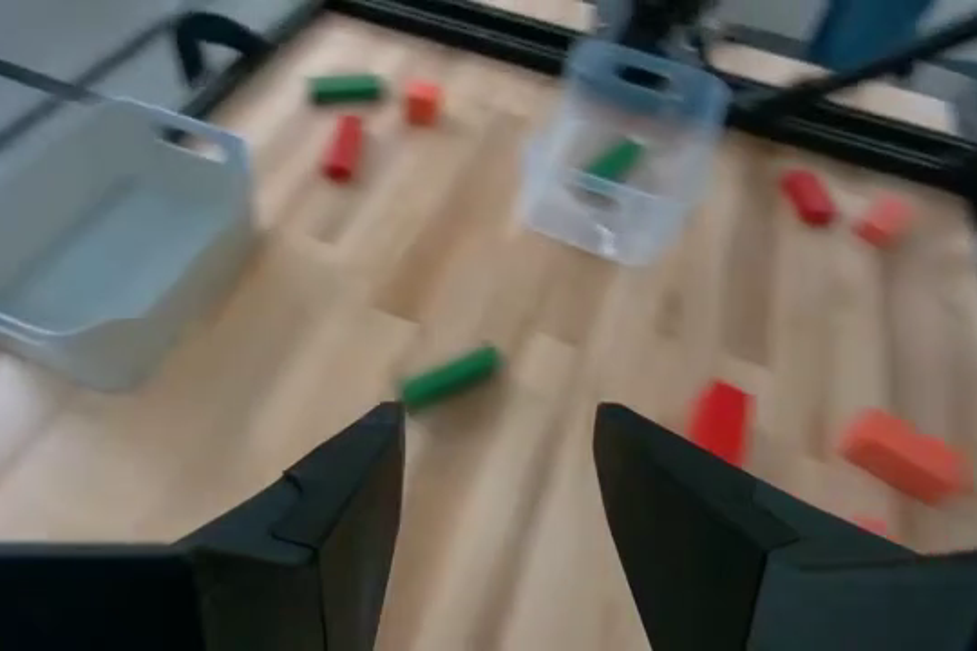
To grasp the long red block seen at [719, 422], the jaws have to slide right.
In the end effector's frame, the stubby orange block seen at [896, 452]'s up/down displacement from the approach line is 14.9 cm down.
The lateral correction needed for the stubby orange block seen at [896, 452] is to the right.
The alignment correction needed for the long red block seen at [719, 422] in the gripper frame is 16.0 cm to the right and 13.0 cm down.
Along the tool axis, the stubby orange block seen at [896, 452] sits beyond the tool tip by 23.4 cm.
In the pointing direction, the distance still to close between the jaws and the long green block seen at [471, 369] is 26.4 cm.
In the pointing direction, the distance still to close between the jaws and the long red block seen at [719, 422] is 24.1 cm.
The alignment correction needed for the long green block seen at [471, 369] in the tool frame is 0.1 cm to the left and 10.3 cm down.
